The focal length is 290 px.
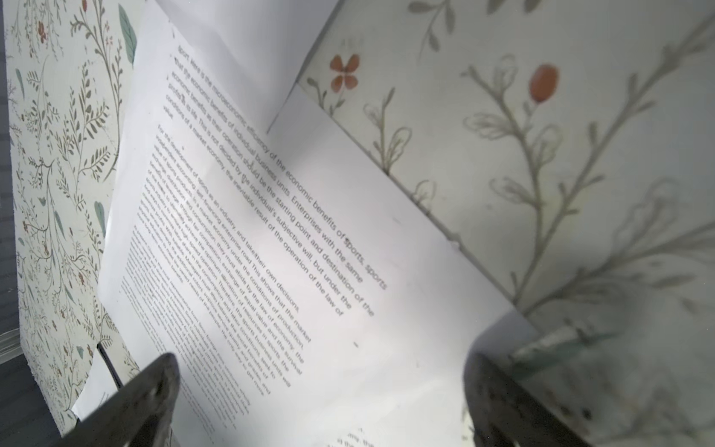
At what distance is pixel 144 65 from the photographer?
14.1 cm

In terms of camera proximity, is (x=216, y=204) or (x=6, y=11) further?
(x=6, y=11)

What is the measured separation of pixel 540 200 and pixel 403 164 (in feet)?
0.123

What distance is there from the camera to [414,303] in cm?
10.6

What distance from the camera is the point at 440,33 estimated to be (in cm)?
8.0

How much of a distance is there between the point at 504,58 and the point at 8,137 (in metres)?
0.573

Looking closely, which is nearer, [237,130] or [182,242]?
[237,130]

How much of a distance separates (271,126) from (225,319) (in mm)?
113

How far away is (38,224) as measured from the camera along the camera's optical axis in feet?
1.030

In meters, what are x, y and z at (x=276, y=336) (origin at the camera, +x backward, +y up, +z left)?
(-0.147, -0.054, 0.043)

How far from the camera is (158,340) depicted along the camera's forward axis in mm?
217

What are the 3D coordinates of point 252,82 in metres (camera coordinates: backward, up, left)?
(-0.112, 0.055, 0.044)

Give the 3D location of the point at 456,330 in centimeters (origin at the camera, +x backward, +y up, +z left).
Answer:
(-10.1, -3.3, -3.2)

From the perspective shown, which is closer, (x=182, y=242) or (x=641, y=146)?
(x=641, y=146)

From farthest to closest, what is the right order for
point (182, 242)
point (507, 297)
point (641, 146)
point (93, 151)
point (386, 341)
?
1. point (93, 151)
2. point (182, 242)
3. point (386, 341)
4. point (507, 297)
5. point (641, 146)

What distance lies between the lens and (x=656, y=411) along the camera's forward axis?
0.083 metres

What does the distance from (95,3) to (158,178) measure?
0.348 ft

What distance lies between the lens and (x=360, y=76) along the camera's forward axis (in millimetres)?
92

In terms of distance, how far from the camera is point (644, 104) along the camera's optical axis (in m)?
0.068

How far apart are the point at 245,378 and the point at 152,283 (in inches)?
3.94

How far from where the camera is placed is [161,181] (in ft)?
0.531

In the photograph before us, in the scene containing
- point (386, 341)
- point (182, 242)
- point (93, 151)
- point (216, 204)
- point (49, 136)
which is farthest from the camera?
point (49, 136)

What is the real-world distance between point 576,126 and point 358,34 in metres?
0.064
